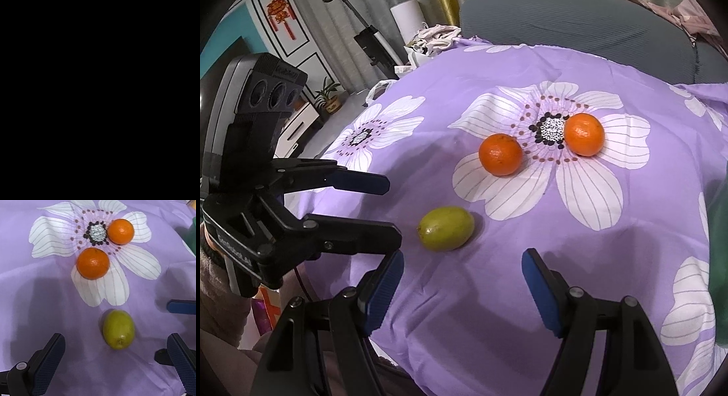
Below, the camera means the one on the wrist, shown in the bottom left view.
- From this photo, how wide is the green lemon at (118, 330)? (Unit: m)
- Something like 0.035 metres.
- Say the depth of the green lemon at (118, 330). (Unit: m)
- I'd estimate 0.145 metres.
- How much is the distance from the green lemon at (118, 330) to the purple cloth at (7, 228)? (Unit: m)
- It comes to 0.218 metres.
